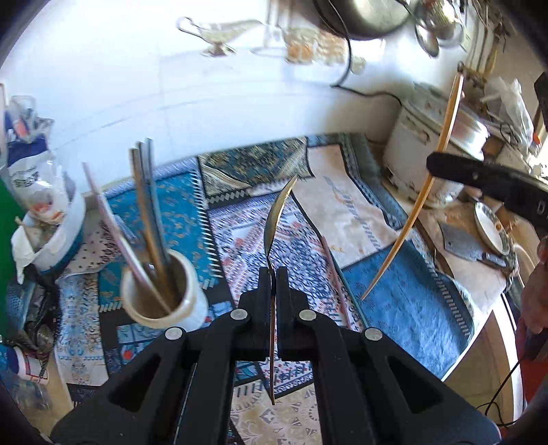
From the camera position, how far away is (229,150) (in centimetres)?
39.6

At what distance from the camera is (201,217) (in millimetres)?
365

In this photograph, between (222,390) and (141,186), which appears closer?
(222,390)

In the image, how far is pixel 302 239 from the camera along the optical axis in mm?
352

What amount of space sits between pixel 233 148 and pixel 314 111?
19.0cm

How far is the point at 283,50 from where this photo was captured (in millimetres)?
279

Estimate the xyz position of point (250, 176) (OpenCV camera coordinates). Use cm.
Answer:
(-5.1, -9.5, 44.5)

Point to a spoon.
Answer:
(271, 224)

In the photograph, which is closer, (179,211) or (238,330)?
(238,330)

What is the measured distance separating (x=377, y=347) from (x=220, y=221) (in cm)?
33.5

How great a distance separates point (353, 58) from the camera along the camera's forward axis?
31.6cm

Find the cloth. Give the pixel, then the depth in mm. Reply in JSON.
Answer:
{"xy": [411, 301], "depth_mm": 293}

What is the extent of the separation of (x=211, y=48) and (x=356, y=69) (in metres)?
0.299

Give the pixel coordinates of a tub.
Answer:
(54, 239)

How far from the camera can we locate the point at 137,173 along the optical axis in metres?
0.176

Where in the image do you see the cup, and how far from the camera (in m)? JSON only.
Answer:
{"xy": [164, 294], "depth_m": 0.217}

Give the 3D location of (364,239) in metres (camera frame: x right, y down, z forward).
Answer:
(0.168, 0.035, 0.369)

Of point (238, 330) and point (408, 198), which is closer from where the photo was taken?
point (238, 330)

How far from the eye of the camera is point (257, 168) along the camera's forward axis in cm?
44.9

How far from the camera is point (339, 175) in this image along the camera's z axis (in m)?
0.484

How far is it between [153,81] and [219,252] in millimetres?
306
